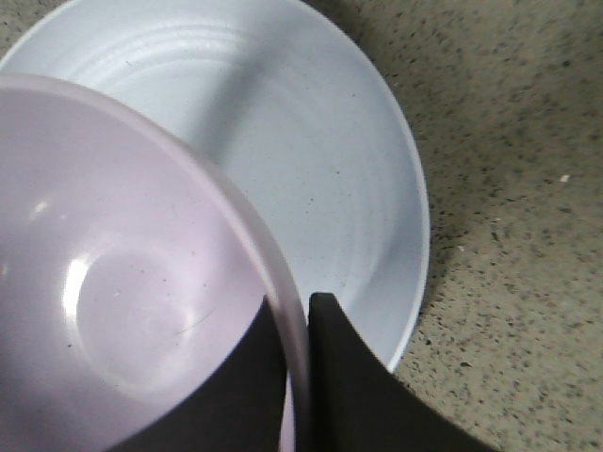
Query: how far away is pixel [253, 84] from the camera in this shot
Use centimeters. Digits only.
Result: 21.5
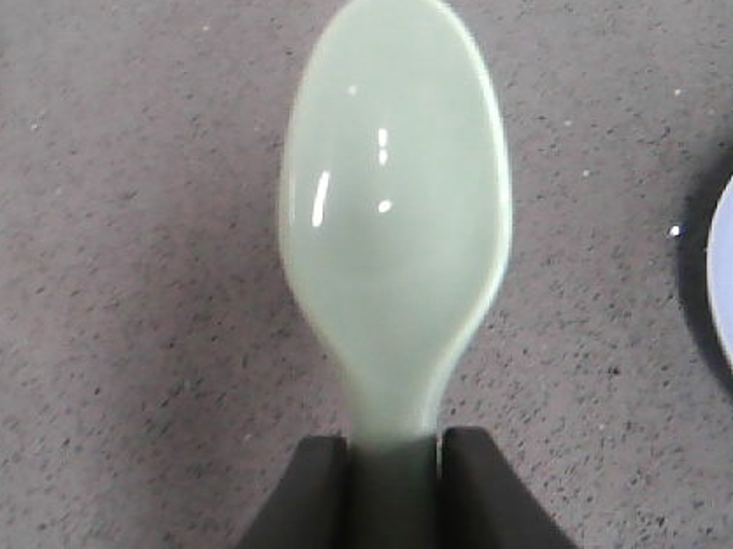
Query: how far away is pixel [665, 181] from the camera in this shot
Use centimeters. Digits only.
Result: 46.0
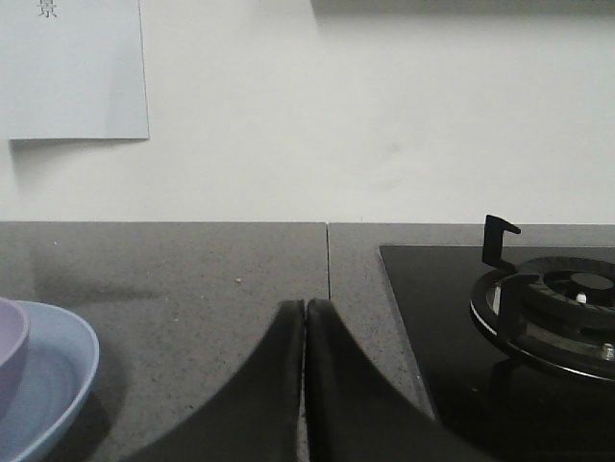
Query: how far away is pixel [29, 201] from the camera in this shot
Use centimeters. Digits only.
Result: 67.1
